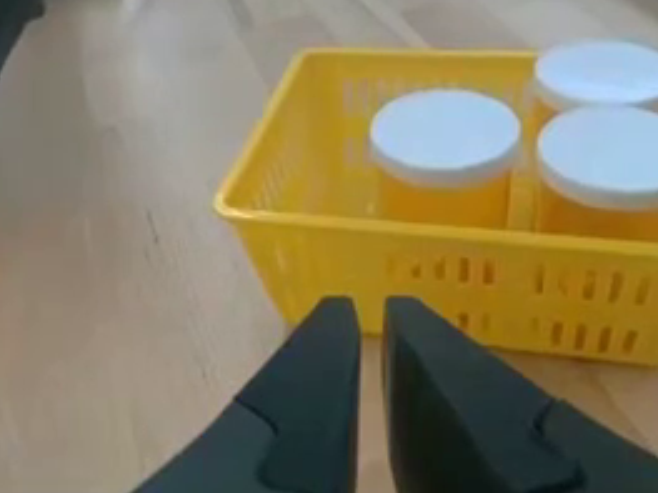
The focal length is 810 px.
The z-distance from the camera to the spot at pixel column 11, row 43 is 347 millimetres.
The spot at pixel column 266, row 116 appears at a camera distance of 282 millimetres.
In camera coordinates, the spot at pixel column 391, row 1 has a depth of 498 millimetres.
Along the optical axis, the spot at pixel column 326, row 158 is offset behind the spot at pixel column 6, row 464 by 72 millimetres.
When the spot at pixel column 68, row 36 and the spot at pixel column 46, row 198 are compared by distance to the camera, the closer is the spot at pixel column 46, row 198.
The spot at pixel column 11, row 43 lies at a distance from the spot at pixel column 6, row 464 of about 189 millimetres.
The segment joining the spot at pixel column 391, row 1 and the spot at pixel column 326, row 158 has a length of 217 millimetres.
